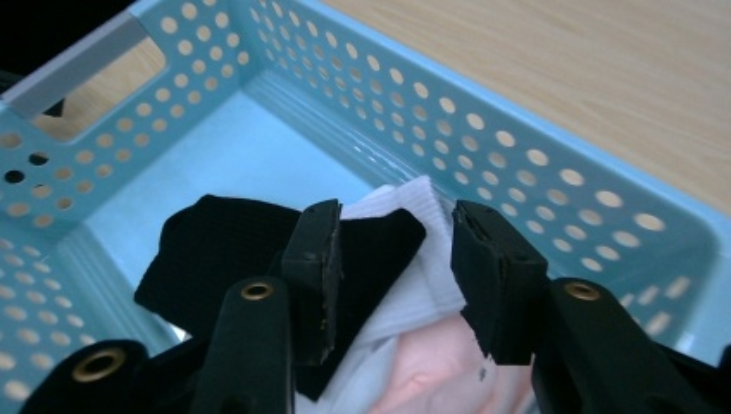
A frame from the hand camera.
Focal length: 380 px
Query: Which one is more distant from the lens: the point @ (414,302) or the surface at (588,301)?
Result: The point @ (414,302).
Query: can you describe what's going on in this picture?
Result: a dark two-fingered gripper is reaching into a light blue plastic basket with round holes in its sides. inside there are some soft fabric items in black, white and pale pink, with the black one lying partly over the white. the basket has a grey handle at one end.
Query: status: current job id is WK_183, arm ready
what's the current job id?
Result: the current job id is WK_183.
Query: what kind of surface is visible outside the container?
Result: it's a light wood-look surface.
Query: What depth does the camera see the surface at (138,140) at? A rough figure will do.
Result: Roughly 10 in.
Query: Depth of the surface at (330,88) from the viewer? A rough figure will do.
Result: Roughly 9 in.
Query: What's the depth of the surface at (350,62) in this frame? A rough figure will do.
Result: Roughly 8 in.
